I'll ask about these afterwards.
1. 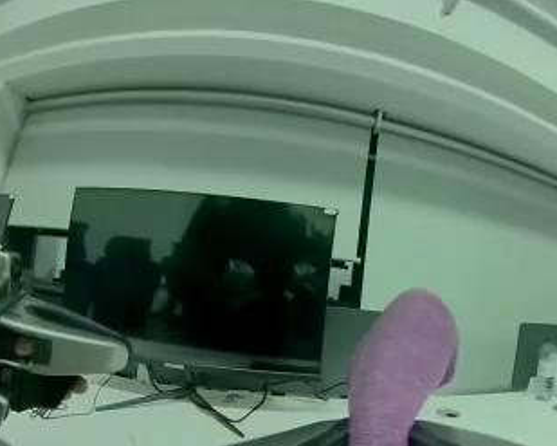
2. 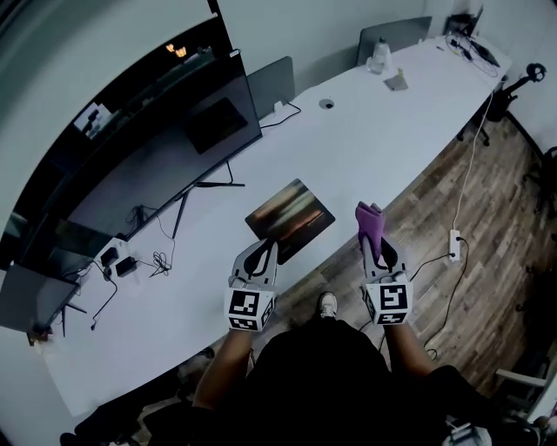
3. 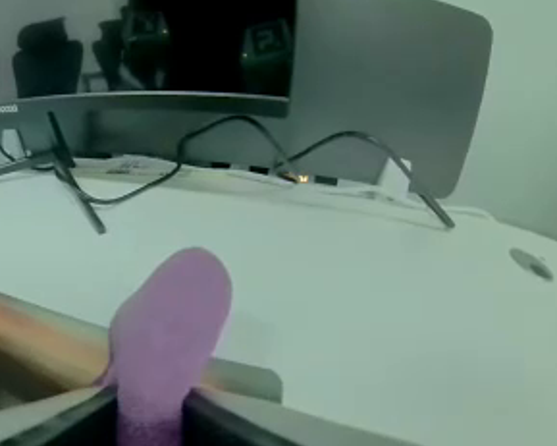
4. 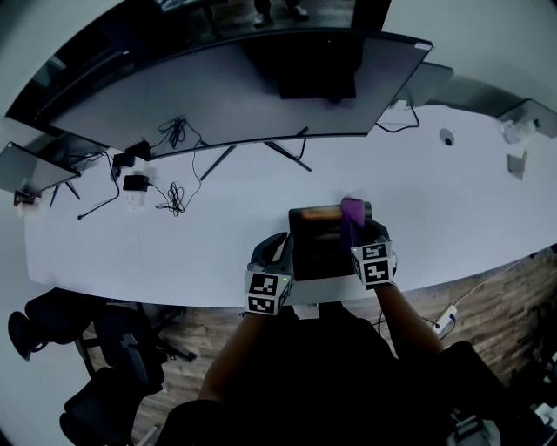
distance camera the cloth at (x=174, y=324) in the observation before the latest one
About 9.6 centimetres.
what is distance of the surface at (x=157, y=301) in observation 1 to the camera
I'd say 57.3 centimetres.
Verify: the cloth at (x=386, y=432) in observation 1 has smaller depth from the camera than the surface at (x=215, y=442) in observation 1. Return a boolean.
true
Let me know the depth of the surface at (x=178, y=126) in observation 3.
Roughly 37.8 centimetres.
